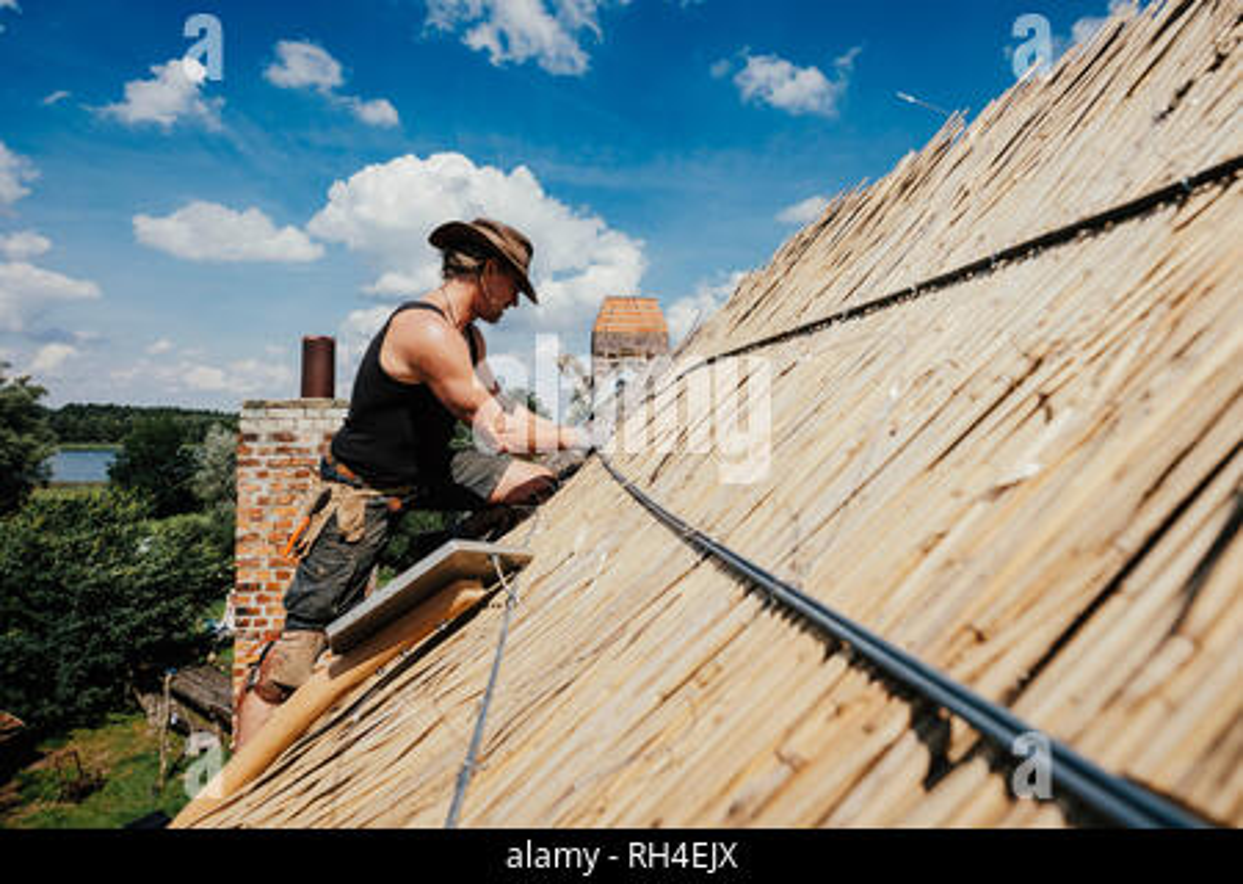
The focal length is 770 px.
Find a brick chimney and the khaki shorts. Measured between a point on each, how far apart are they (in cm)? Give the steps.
Brick chimney: pixel (274, 501), depth ≈ 379.8 cm
Khaki shorts: pixel (371, 537), depth ≈ 221.6 cm
Gap in the image plane ≈ 99.6 cm
Depth gap = 379.8 − 221.6 = 158.2 cm
Total distance = √(gap in the image plane² + depth gap²) = √(99.6² + 158.2²) = 186.9 cm
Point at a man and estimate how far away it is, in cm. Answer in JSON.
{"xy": [410, 446], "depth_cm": 225.3}
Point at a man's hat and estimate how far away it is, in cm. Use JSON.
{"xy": [493, 244], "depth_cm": 214.8}
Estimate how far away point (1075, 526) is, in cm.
91.6
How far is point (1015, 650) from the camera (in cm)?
86.8
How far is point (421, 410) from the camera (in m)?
2.248
